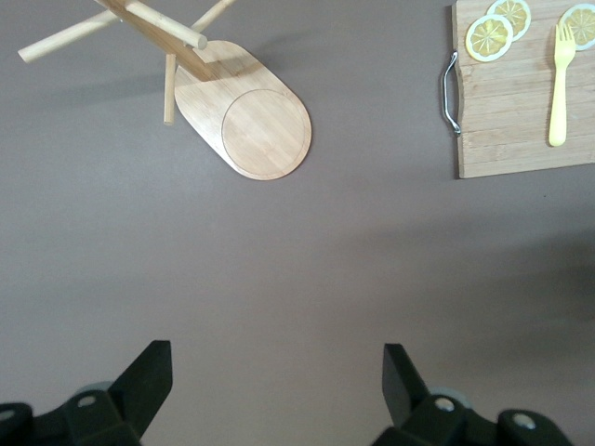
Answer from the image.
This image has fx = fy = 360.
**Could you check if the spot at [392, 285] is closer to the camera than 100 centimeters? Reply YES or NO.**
YES

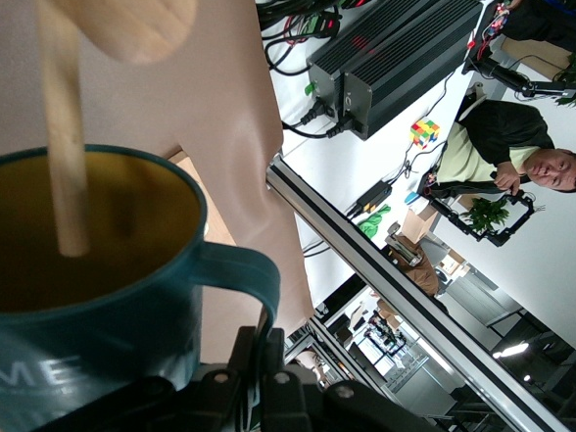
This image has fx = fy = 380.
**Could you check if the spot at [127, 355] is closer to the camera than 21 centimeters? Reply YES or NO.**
YES

